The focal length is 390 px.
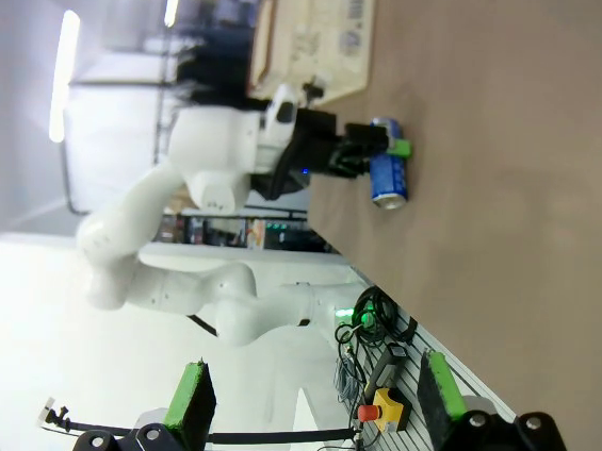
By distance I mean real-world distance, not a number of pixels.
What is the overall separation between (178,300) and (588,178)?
83.0 cm

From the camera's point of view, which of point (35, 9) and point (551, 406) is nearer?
point (551, 406)

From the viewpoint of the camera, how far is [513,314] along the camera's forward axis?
0.335 metres

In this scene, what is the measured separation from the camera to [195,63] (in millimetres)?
1621

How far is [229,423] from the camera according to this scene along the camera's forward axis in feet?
6.309

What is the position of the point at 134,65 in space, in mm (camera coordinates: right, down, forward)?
(-924, -906, 1952)

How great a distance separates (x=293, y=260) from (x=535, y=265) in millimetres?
1694

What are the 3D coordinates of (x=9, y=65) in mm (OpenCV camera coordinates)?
(-1587, -902, 1609)

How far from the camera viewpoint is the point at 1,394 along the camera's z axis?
1.628m

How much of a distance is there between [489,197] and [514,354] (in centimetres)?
16.6

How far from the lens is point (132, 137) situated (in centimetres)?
201.0

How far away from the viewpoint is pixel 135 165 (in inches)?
80.96

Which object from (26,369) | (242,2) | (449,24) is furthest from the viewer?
(242,2)

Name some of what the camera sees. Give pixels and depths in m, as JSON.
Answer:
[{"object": "blue can", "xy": [389, 178], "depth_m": 0.558}]

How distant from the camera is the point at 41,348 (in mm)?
1625

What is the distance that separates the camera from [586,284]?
252 millimetres

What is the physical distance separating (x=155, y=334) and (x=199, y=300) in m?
1.023

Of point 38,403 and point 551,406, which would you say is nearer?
point 551,406
